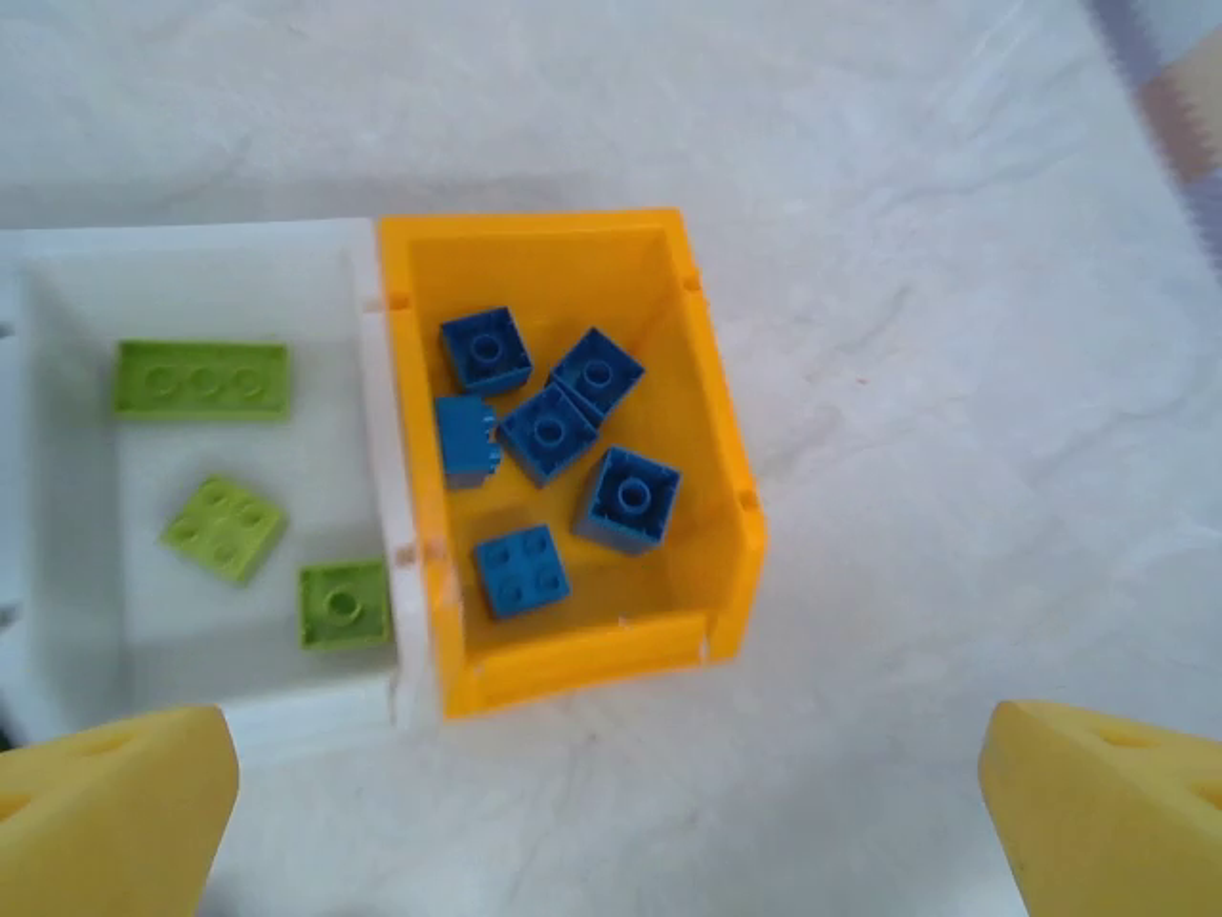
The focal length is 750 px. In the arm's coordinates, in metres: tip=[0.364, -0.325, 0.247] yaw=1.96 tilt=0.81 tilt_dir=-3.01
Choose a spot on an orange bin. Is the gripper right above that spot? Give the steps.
Orange bin: pixel (720, 409)
Spot straight below the gripper: (458, 723)
Gap right in the picture ≈ 0.086 m
Gap up in the picture ≈ 0.113 m
Picture right, in the arm's axes = (cos(yaw), sin(yaw)) = (cos(1.96), sin(1.96)) = (-0.379, 0.925)
Picture up, in the arm's axes = (-sin(yaw), cos(yaw)) = (-0.925, -0.379)
Move = gap right × picture right + gap up × picture up = 0.086 × (-0.379, 0.925) + 0.113 × (-0.925, -0.379) = (-0.137, 0.037) m
Target = tip + move = (0.364, -0.325) + (-0.137, 0.037) = (0.227, -0.288) m
Distance to move = √((-0.137)² + 0.037²) = 0.142 m
Lined up (within 0.02 m)? 0.142 ≥ 0.02, so no
